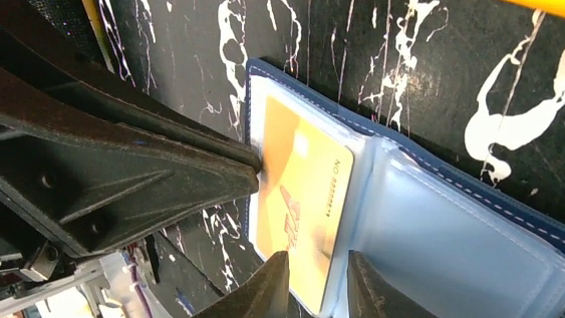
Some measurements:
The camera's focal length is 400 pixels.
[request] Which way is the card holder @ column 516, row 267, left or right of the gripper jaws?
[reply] right
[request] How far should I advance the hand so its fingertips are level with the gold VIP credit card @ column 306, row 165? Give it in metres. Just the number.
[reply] 0.030
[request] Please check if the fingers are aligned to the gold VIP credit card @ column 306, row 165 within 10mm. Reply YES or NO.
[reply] NO
